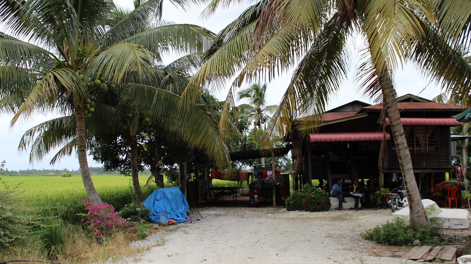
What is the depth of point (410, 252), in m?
6.684
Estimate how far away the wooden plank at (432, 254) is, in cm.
644.5
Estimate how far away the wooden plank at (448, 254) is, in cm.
634.8
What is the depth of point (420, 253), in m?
6.551
